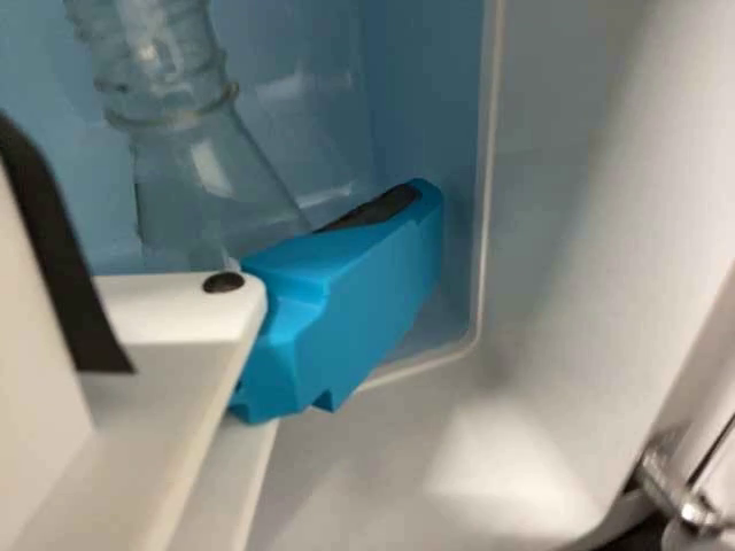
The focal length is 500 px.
Guess how far point (565, 111) is from the lens.
approx. 11 cm
Point (595, 69) from point (565, 111), distance?
approx. 1 cm
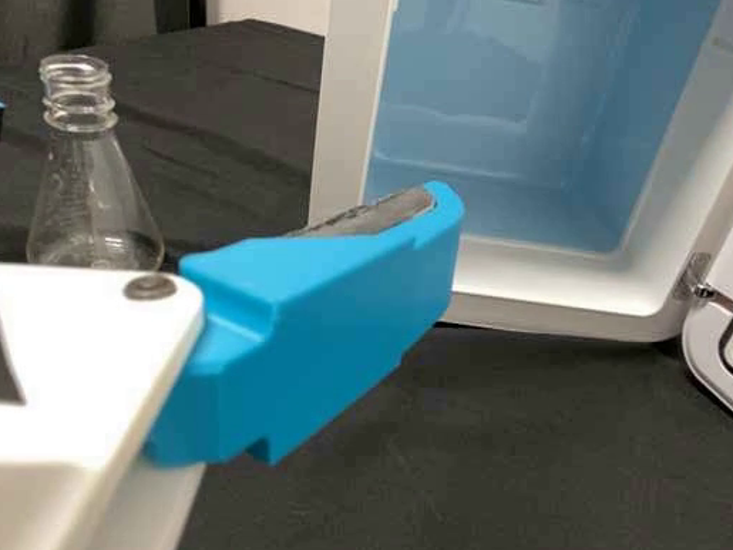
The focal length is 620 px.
Guess how far point (567, 86) is from the lens.
approx. 52 cm
Point (723, 6) from point (325, 163), distance?
approx. 25 cm
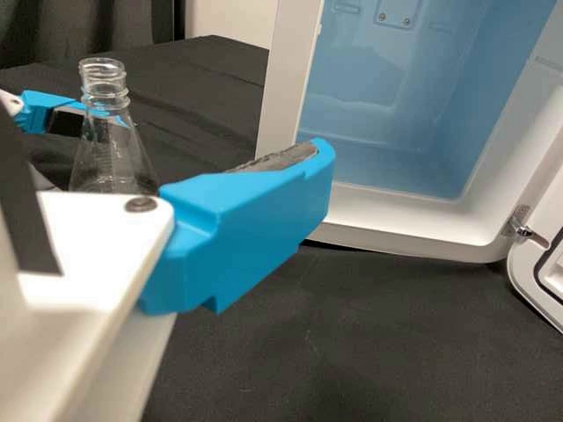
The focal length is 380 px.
Guess how far the flask seen at (106, 132) is from the lens.
approx. 26 cm
The flask seen at (106, 132) from point (337, 18), distance?
approx. 29 cm
